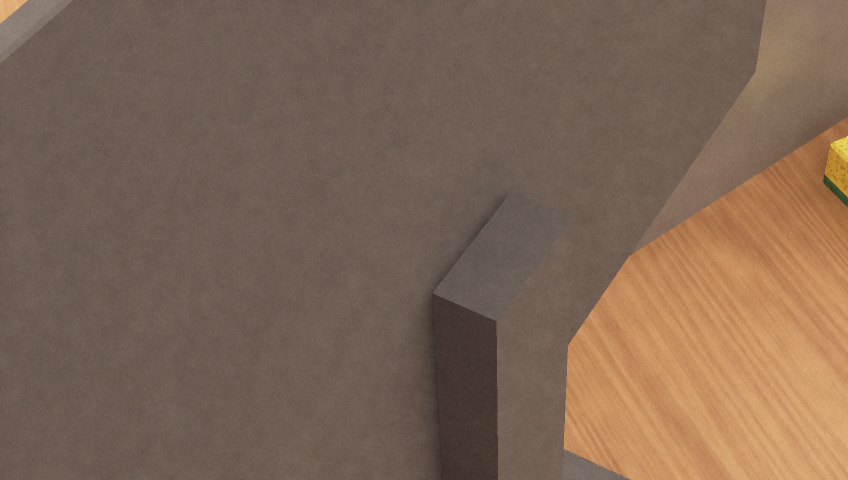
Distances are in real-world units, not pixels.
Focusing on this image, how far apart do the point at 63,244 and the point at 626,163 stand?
38.1 cm

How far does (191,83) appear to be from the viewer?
362 millimetres

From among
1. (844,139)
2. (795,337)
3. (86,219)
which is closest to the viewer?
(86,219)

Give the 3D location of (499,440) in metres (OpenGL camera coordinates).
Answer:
(0.028, -0.073, -0.578)

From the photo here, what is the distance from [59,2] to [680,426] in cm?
58.2

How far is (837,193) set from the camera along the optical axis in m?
0.940

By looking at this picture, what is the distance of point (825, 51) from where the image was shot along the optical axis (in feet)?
3.024

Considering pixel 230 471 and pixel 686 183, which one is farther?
pixel 686 183

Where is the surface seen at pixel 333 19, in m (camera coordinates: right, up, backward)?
(-0.023, 0.057, -0.409)

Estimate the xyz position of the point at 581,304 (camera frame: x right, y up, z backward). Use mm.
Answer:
(70, -29, -702)

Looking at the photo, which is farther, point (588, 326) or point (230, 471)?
point (588, 326)

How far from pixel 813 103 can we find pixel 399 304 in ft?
1.659

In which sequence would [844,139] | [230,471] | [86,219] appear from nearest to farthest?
[86,219] < [230,471] < [844,139]

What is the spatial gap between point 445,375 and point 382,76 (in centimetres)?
15.4

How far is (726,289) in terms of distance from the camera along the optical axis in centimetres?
89.8

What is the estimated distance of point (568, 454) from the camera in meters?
0.814

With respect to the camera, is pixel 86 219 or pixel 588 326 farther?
pixel 588 326

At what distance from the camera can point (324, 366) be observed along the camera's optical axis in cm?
48.4

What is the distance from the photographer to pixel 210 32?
36.1 centimetres

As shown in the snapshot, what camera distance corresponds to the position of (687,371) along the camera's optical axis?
86.0 centimetres

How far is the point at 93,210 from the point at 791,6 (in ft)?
1.973

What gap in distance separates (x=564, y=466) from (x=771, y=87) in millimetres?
259

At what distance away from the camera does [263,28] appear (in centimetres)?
38.0
